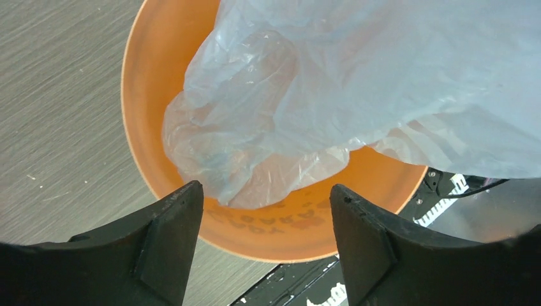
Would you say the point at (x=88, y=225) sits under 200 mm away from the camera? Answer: Nope.
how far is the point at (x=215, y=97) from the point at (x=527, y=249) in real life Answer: About 170 mm, straight-line.
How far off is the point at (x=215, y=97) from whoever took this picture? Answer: Roughly 184 mm.
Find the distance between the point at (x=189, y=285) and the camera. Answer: Its depth is about 429 mm.
